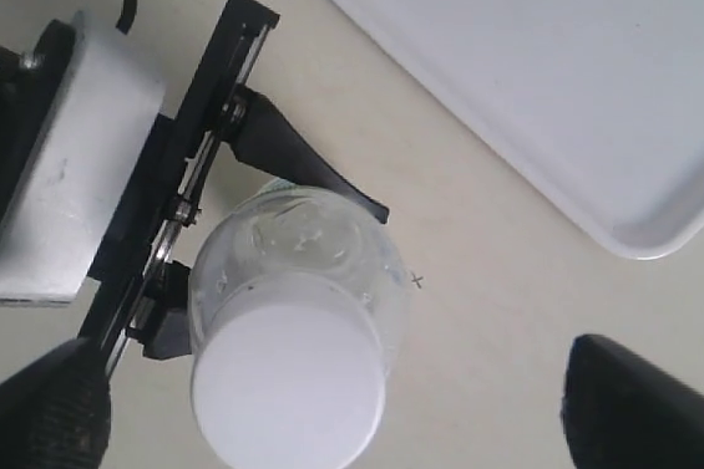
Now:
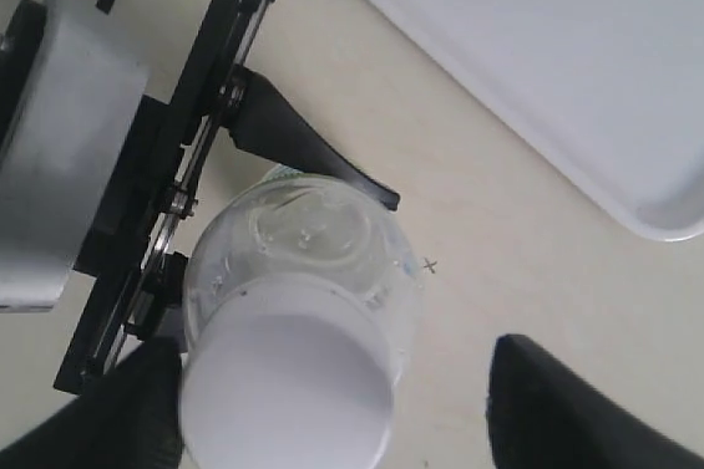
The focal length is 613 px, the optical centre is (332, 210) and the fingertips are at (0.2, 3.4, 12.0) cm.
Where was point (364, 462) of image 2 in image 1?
[356, 440]
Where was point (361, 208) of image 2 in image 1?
[355, 217]
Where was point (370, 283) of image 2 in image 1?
[362, 290]
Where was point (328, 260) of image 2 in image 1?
[322, 268]
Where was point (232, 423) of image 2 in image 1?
[238, 402]
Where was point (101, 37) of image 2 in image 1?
[125, 57]
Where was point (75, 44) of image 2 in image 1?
[102, 62]
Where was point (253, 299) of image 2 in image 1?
[258, 293]
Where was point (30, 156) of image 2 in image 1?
[58, 162]
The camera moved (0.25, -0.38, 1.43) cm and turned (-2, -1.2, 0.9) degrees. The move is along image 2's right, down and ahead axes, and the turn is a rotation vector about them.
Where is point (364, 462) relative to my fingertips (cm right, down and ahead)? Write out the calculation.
Same point in image 1: (356, 440)
Lens distortion: small
With the camera's turn undone = (356, 440) rotated by (2, 1.2, -0.9) degrees = (372, 416)
Disparity in y = 416 - 462 = -46 px
Pixels from centre = 416 - 210 = 206 px
Depth = (focal length * move down - pixels from centre * move ahead) / disparity = (613 * (-0.38) - 206 * 1.43) / (-46) = (-232.94 - 294.58) / (-46) = -527.52 / (-46) = 11.5 cm
Right of the camera = (x - centre x) * depth / focal length = (364 - 332) * 11.5 / 613 = 0.6 cm
Down from the camera = (y - centre y) * depth / focal length = (462 - 210) * 11.5 / 613 = 4.7 cm
From the fingertips = (right, down, depth) - fingertips = (0.6, 4.7, 11.5) - (0.2, 3.4, 12.0) = (0.4, 1.3, -0.5) cm
Would closing now pinch that exact spot? maybe
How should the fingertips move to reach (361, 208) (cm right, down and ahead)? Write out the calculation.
Same point in image 1: (355, 217)
Lens distortion: small
With the camera's turn undone = (355, 217) rotated by (2, 1.2, -0.9) degrees = (368, 195)
Disparity in y = 195 - 208 = -13 px
Pixels from centre = 195 - 210 = -15 px
Depth = (focal length * move down - pixels from centre * move ahead) / disparity = (613 * (-0.38) - (-15) * 1.43) / (-13) = (-232.94 - (-21.45)) / (-13) = -211.49 / (-13) = 16.3 cm
Right of the camera = (x - centre x) * depth / focal length = (361 - 332) * 16.3 / 613 = 0.8 cm
Down from the camera = (y - centre y) * depth / focal length = (208 - 210) * 16.3 / 613 = -0.1 cm
From the fingertips = (right, down, depth) - fingertips = (0.8, -0.1, 16.3) - (0.2, 3.4, 12.0) = (0.6, -3.5, 4.3) cm
Would closing now pinch that exact spot? no
